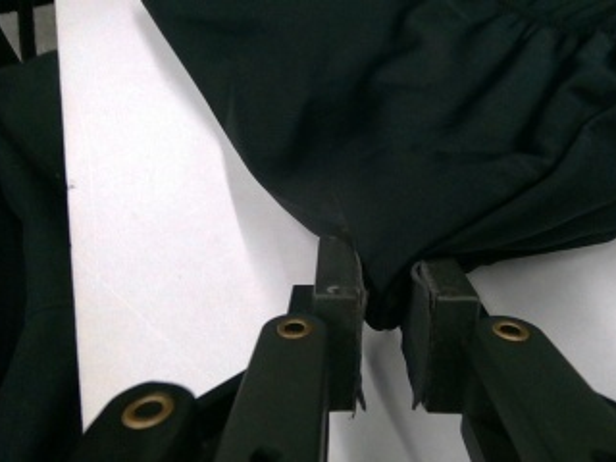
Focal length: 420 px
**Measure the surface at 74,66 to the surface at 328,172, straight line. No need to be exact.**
15cm

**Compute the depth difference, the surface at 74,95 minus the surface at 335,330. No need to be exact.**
11cm

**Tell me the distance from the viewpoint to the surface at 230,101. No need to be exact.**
13cm

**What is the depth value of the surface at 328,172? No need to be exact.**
10cm

